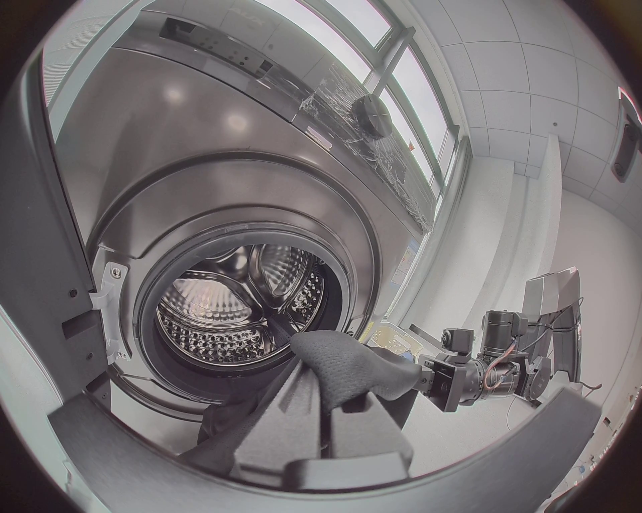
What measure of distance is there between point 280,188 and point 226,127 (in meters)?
0.080

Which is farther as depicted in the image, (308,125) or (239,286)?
(239,286)

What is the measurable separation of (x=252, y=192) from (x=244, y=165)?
0.028 m

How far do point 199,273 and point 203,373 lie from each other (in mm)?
258

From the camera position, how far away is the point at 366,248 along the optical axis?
0.279 meters

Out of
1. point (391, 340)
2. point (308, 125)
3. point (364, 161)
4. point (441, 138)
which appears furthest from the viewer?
point (441, 138)

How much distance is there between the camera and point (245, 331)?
1.706ft

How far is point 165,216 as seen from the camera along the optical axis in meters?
0.121

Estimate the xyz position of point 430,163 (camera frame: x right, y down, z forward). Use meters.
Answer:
(1.269, -1.065, 1.629)

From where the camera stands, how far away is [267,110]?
0.126 metres

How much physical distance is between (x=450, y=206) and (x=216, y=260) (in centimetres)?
242.5

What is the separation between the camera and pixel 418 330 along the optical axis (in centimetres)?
200.8

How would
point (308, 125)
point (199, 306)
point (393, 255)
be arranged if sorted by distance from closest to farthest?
1. point (308, 125)
2. point (393, 255)
3. point (199, 306)

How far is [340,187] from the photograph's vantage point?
0.204m

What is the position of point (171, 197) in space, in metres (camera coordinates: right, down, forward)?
(-0.130, -0.051, 0.119)

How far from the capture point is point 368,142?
190mm

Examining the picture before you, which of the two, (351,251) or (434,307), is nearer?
(351,251)

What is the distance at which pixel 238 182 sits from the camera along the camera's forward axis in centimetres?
14.8

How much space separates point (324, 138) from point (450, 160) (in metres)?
2.646

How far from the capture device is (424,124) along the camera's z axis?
1.341 meters

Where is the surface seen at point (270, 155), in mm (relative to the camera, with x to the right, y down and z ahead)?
(-47, -97, 148)

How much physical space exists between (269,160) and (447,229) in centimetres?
244.5

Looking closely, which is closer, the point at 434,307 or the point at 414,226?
the point at 414,226
